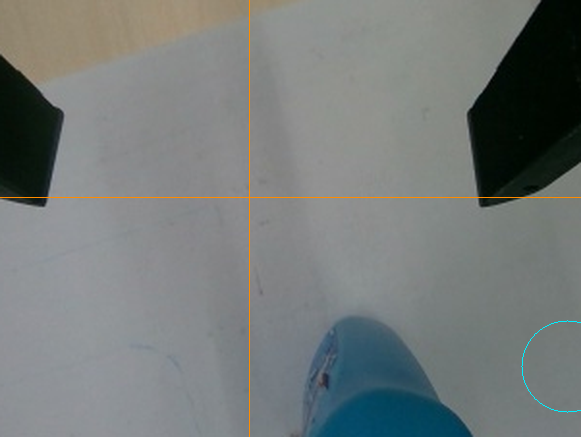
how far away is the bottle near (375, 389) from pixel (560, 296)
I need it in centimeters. 19.9
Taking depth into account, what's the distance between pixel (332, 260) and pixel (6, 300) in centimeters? 22.2
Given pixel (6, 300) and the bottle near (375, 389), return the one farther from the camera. pixel (6, 300)
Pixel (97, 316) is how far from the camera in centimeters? 28.1
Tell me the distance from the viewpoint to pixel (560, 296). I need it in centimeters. 25.2
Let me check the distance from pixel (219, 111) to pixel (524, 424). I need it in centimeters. 27.6
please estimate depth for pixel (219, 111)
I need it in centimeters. 28.7
